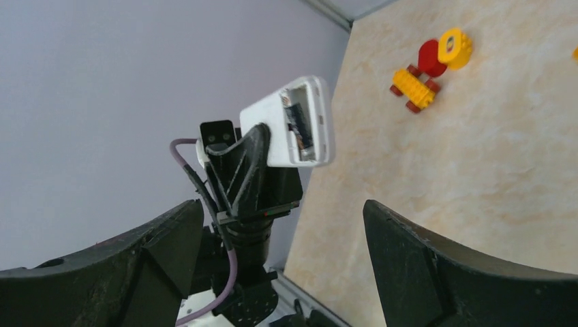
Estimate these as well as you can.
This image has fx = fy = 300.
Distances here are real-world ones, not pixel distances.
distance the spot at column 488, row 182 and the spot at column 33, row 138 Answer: That's roughly 75.5 centimeters.
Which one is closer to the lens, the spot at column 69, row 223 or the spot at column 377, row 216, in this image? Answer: The spot at column 377, row 216 is closer.
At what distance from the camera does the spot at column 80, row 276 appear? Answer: Somewhere near 6.1 centimeters.
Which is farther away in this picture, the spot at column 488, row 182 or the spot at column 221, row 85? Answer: That would be the spot at column 221, row 85.
